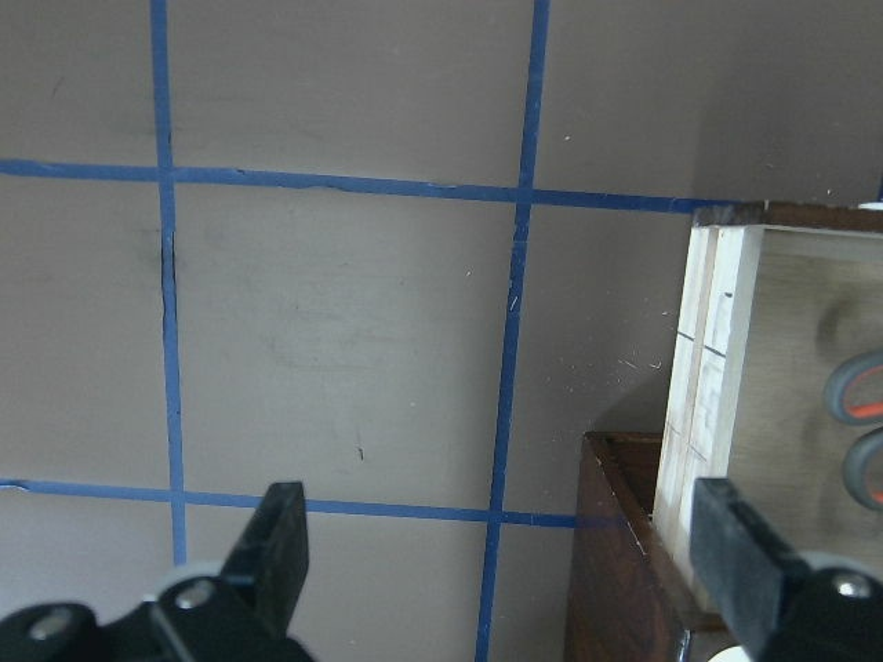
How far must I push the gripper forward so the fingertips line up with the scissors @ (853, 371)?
Roughly 17.4 cm.
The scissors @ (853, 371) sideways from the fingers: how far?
For the scissors @ (853, 371): 18.9 cm to the right.
